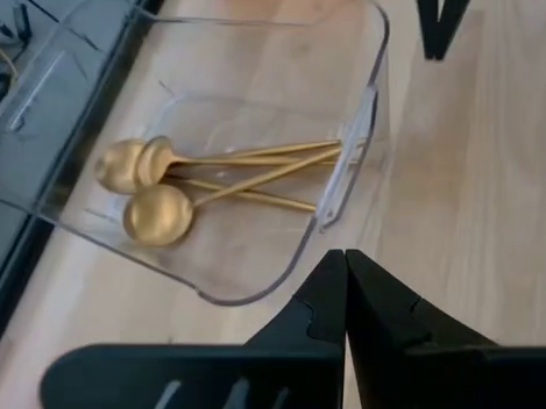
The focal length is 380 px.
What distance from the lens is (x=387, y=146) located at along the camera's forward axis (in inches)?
10.47

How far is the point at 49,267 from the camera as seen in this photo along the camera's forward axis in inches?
13.87

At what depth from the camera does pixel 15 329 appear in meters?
0.340

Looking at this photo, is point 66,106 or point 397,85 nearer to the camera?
point 397,85

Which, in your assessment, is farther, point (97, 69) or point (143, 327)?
point (97, 69)

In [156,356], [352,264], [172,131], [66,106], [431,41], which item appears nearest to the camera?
[156,356]

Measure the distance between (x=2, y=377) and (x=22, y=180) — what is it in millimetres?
176

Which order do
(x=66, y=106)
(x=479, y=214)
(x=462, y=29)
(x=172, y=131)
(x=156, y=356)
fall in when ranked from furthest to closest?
1. (x=66, y=106)
2. (x=172, y=131)
3. (x=462, y=29)
4. (x=479, y=214)
5. (x=156, y=356)

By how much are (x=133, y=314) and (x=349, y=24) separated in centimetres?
29.9

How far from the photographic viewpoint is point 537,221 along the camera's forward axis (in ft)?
0.683

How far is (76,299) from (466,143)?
327mm

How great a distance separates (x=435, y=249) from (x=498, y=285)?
4.0 centimetres

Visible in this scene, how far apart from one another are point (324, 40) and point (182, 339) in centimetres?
27.1

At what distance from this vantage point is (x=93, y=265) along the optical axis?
1.093 feet

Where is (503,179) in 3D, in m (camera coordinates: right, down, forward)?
(0.146, -0.016, 0.225)

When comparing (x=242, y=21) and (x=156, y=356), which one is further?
(x=242, y=21)

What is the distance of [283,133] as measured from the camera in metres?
0.308

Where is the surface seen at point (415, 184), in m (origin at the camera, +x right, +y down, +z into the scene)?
(0.096, -0.014, 0.247)

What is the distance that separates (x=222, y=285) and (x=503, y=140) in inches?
8.54

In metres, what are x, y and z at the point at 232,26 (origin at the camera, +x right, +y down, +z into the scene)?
(-0.040, -0.180, 0.385)

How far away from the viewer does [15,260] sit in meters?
0.350

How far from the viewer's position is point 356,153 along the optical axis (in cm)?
27.3

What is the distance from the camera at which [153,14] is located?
0.438m
